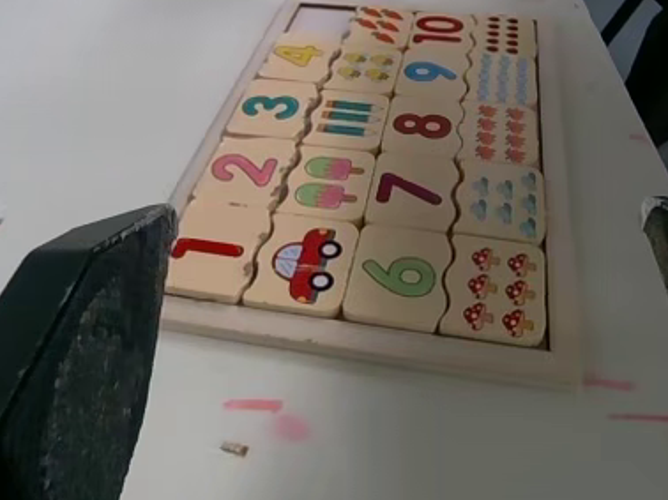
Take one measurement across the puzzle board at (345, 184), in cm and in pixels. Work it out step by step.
Physical size ≈ 12.8 cm
Edge pixels: (186, 172), (565, 202)
Size in the image = √((565 − 186)² + (202 − 172)²) = 380 px
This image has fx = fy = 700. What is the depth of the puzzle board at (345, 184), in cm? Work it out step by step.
Distance from the camera = focal length × physical size ÷ size in the image = 700 × 12.8 ÷ 380 = 23.6 cm
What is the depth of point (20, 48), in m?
0.314
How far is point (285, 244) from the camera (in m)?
0.211
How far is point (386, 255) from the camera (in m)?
0.207
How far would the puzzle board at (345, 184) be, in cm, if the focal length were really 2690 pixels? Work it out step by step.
Distance from the camera = focal length × physical size ÷ size in the image = 2690 × 12.8 ÷ 380 = 90.6 cm
